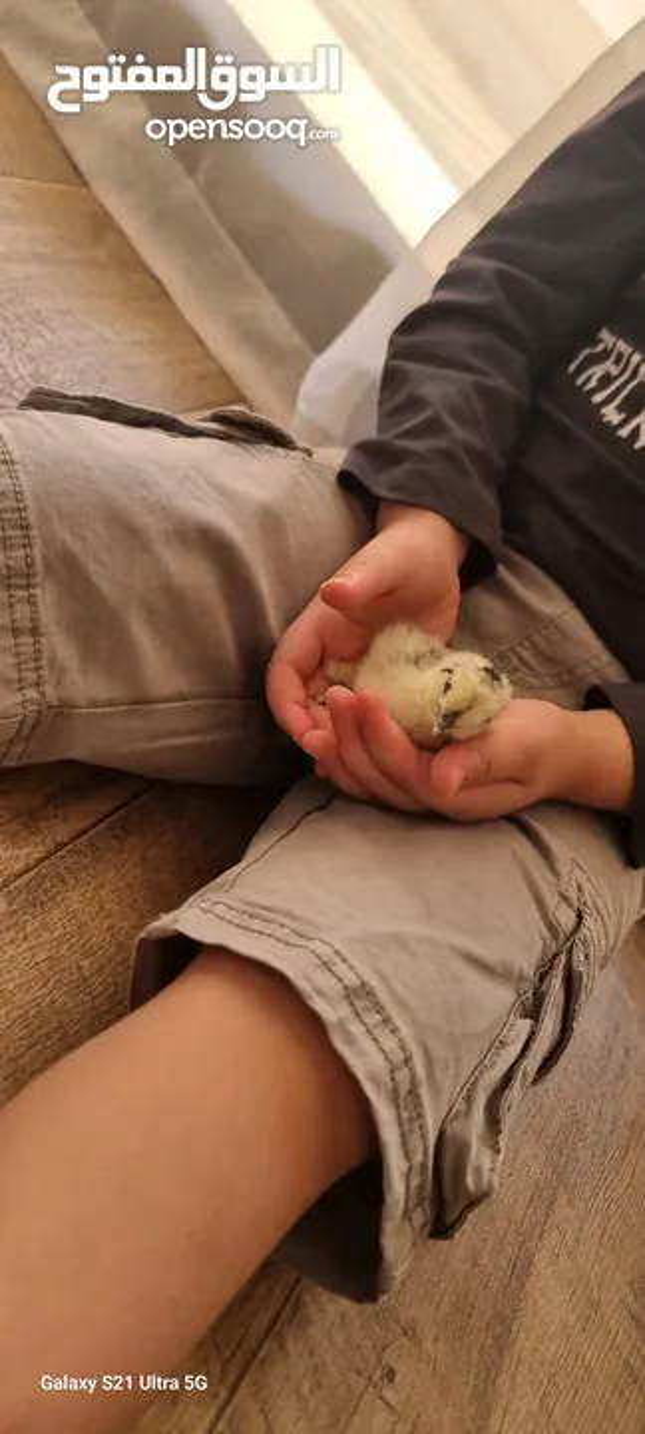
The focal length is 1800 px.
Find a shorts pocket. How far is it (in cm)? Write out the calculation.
Position in the image: (510, 1074)
Opposite edges: (430, 1233), (594, 915)
Size in pixels = sqrt((594 - 430)^2 + (1233 - 915)^2) = 358 px
Actual size: about 13.0 cm
Depth = focal length * actual size / size in pixels = 1800 * 13.0 / 358 = 65.4 cm
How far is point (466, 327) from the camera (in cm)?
82.8
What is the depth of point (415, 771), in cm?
67.3
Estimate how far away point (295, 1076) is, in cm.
59.2
